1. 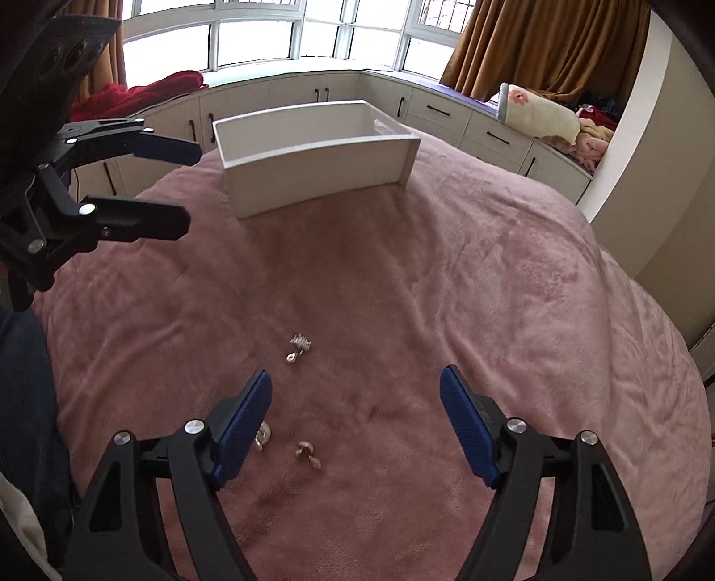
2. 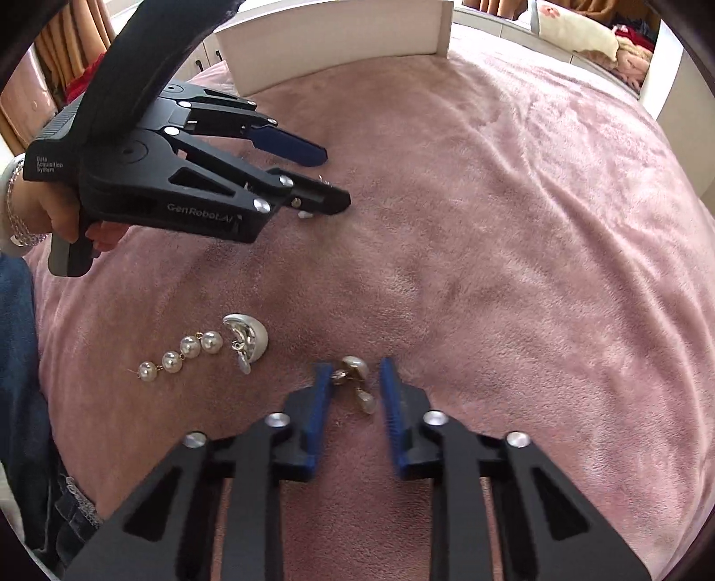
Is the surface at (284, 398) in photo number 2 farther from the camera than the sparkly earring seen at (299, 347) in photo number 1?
No.
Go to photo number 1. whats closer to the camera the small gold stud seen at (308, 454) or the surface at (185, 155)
The surface at (185, 155).
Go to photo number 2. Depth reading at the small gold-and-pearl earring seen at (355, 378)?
11.5 cm.
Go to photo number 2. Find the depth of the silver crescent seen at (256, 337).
12.2 cm.
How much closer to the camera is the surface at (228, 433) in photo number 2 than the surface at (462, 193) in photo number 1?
33.7 cm.
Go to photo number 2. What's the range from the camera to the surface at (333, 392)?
11.4 cm.
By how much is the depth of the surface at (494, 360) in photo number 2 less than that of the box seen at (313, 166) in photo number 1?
22.9 cm.
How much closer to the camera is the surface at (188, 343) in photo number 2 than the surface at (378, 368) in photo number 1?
13.4 cm.
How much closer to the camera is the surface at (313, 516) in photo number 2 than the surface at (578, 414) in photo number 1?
10.5 cm.
